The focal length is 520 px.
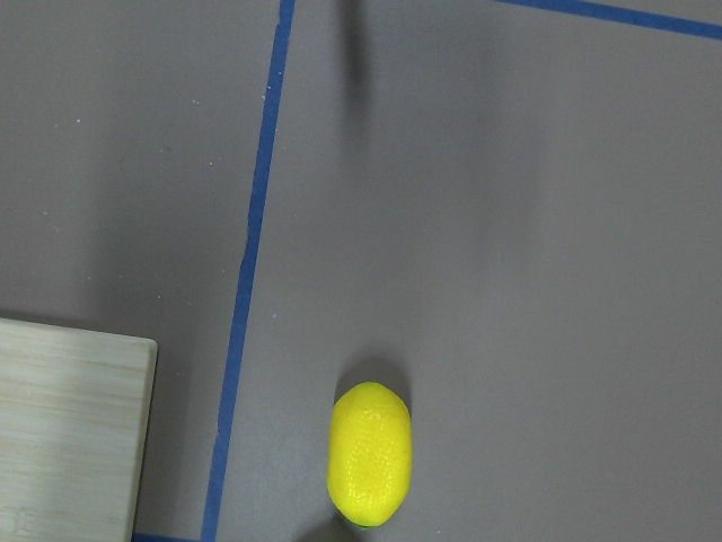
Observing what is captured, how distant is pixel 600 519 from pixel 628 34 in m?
0.332

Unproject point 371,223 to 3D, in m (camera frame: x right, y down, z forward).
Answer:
(0.006, -0.031, 0.350)

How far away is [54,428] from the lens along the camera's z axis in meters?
0.329

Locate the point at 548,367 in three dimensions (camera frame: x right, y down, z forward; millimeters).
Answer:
(126, 66, 353)

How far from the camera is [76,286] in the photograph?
34.3cm

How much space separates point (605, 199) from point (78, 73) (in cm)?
36.3

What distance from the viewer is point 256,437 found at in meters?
0.346

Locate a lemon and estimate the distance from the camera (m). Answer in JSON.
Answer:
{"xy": [369, 453], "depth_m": 0.307}

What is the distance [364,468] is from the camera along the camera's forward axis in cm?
30.6

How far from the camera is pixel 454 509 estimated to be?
0.349 m

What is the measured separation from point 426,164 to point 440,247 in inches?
2.25

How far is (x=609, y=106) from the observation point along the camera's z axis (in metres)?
0.356

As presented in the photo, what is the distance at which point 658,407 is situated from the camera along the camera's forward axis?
35.5 cm

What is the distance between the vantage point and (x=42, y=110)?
34.3 centimetres

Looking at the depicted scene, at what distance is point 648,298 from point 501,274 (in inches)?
4.02
